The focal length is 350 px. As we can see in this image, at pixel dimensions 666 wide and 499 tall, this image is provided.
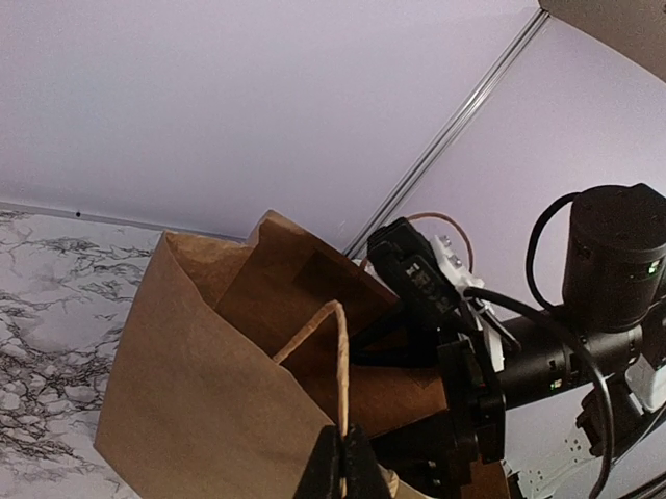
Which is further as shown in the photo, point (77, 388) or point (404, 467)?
point (77, 388)

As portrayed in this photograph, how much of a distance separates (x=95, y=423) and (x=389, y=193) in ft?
2.90

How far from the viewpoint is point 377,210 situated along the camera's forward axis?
3.326ft

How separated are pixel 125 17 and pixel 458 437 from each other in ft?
1.99

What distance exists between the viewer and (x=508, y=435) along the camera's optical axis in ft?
2.33

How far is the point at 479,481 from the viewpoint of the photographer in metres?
0.20

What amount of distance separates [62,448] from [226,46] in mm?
605

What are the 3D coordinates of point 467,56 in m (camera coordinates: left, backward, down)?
(-0.319, -0.738, -0.497)

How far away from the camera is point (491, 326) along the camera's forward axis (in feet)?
0.59

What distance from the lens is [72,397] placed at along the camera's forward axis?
30.7 cm

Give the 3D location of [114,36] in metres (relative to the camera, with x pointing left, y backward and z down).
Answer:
(0.330, -0.374, -0.323)

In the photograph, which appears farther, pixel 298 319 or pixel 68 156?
pixel 68 156

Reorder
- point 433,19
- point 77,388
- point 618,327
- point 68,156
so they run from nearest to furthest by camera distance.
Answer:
1. point 618,327
2. point 77,388
3. point 68,156
4. point 433,19

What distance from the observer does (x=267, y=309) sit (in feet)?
0.96

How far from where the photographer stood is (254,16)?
466 millimetres

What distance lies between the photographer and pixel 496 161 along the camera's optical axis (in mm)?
814

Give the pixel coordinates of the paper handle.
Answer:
[343, 359]

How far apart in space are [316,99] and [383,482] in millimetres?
688
